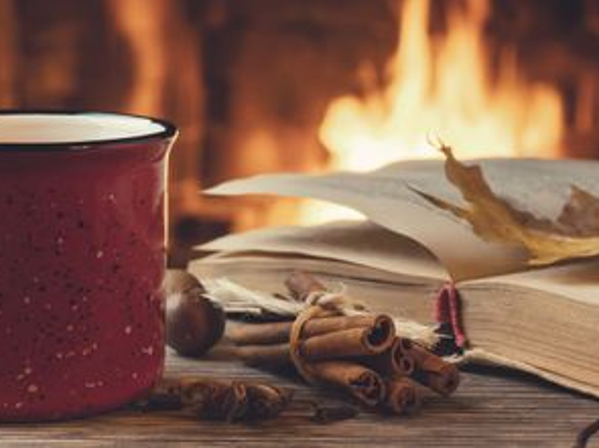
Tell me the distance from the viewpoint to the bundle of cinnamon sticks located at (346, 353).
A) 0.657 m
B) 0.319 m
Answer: A)
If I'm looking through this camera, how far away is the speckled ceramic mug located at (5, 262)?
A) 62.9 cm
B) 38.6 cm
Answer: A)
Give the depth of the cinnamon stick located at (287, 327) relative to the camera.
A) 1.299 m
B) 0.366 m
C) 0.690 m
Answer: C)
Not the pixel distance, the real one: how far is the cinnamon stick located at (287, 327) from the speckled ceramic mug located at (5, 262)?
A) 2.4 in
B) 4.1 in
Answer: B)
